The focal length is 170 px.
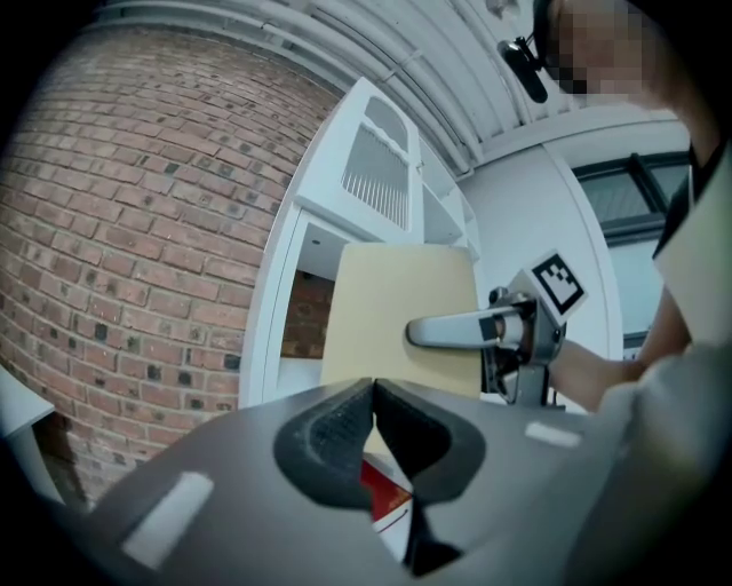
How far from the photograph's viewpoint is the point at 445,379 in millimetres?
144

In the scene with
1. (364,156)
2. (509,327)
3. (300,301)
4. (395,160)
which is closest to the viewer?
(509,327)

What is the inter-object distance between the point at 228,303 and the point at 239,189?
35.0 centimetres

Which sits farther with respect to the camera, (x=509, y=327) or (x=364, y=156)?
(x=364, y=156)

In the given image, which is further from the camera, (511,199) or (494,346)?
(511,199)

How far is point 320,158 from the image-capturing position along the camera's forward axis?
23.5cm

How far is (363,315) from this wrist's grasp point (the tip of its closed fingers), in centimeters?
6.6

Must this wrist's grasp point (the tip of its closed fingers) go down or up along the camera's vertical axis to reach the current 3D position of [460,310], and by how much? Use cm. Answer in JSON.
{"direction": "up", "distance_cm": 3.5}

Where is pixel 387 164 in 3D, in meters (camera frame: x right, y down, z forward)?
(0.044, -0.316, 0.367)

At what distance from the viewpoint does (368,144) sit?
0.334 metres

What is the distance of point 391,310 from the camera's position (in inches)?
6.52

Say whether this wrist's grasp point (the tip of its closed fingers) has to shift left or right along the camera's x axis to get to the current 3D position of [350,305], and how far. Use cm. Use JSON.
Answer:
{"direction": "left", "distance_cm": 2.7}

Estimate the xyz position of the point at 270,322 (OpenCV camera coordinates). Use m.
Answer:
(-0.118, 0.035, 0.187)

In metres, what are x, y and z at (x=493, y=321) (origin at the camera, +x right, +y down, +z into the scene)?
(0.105, 0.024, 0.127)

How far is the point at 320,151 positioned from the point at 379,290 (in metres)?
0.259

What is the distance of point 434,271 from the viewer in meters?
0.173

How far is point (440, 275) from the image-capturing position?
171 mm

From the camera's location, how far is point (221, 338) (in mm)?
359

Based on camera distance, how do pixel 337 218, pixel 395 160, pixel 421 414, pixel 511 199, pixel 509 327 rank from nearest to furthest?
pixel 421 414 → pixel 509 327 → pixel 337 218 → pixel 395 160 → pixel 511 199

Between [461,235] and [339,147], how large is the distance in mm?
689

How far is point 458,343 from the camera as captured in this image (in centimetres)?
13.5

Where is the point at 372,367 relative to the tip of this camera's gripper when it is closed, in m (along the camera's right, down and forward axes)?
(-0.005, 0.016, 0.041)

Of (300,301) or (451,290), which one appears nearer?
(451,290)

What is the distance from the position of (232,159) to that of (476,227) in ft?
4.212

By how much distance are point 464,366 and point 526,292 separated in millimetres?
92

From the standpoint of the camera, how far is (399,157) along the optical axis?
41.2 cm

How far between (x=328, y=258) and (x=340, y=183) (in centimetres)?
15.0
